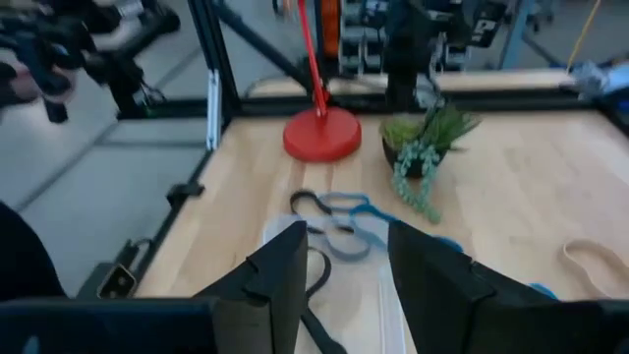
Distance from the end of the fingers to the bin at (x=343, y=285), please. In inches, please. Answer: That's about 11.2 inches.
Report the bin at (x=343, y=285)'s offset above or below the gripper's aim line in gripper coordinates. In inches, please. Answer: The gripper should go 7.5 inches down.
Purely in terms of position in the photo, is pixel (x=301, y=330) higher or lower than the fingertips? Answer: Pixel (x=301, y=330) is lower in the photo.
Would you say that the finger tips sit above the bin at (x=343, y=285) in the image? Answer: Yes.
